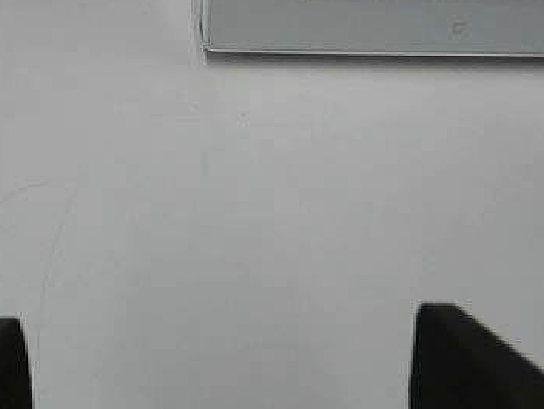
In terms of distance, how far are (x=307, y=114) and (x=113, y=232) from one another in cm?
15.9

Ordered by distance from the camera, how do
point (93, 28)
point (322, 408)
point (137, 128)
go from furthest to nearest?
point (93, 28) → point (137, 128) → point (322, 408)

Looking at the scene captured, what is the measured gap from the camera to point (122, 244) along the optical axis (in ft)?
1.460

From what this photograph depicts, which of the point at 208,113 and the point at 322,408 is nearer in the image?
the point at 322,408

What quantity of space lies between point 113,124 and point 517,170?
0.266m

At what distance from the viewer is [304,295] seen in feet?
1.421

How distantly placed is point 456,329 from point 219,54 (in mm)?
470

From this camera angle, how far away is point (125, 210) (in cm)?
46.2

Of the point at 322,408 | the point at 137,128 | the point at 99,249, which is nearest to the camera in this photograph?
the point at 322,408

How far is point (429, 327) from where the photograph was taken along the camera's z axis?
0.380ft

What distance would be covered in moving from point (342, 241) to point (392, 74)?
0.157m

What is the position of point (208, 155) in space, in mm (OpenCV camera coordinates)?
(-41, -32, 495)

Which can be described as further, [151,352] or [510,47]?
[510,47]

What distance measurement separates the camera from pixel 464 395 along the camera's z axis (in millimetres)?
102

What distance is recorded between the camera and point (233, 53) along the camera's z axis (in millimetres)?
558

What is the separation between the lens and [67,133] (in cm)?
49.8

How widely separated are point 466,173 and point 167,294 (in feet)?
0.688

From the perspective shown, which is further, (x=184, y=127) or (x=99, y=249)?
(x=184, y=127)

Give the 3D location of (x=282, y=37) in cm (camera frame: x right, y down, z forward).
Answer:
(0.7, -11.7, 53.3)

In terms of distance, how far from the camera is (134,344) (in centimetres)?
40.5

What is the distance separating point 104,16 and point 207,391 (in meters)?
0.319

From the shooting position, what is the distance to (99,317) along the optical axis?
1.357ft

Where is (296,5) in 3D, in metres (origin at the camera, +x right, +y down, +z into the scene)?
(0.016, -0.134, 0.512)
